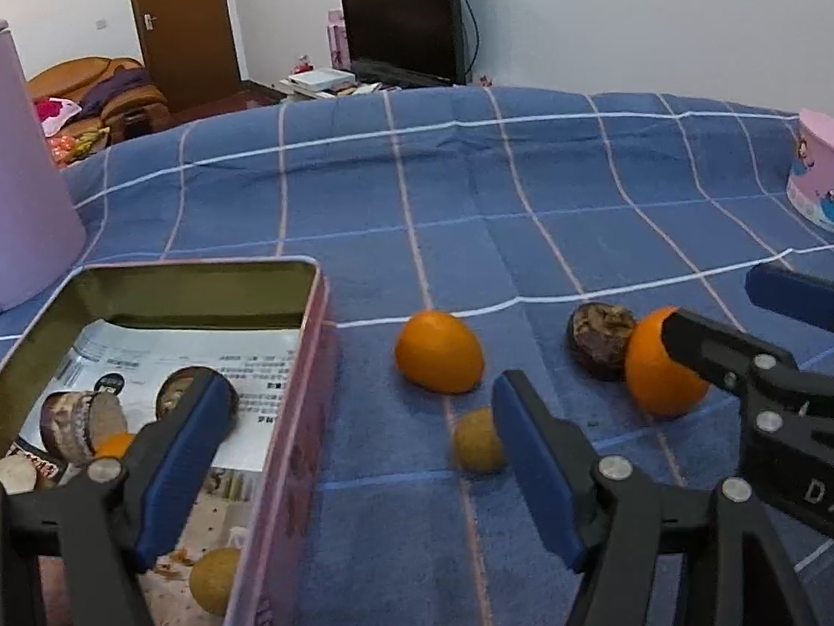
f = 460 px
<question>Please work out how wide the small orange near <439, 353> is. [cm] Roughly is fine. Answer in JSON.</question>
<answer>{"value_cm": 4}</answer>
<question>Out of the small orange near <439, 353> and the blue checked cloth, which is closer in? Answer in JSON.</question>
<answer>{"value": "small orange"}</answer>
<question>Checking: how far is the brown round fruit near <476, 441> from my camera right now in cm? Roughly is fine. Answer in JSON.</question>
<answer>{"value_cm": 15}</answer>
